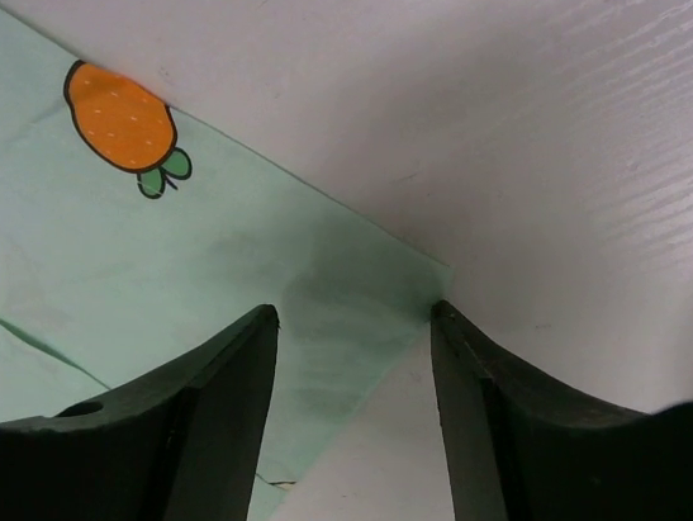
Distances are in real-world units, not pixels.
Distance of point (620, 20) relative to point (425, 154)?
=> Measured in 3D, the distance from point (425, 154) to point (620, 20) is 5.1 cm.
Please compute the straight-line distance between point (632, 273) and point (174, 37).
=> The distance of point (632, 273) from point (174, 37) is about 13.4 cm.
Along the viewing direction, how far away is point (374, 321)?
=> From where the picture was taken, point (374, 321) is about 15.5 cm away.
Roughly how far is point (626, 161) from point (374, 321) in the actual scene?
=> Point (374, 321) lies at a distance from point (626, 161) of about 8.2 cm.
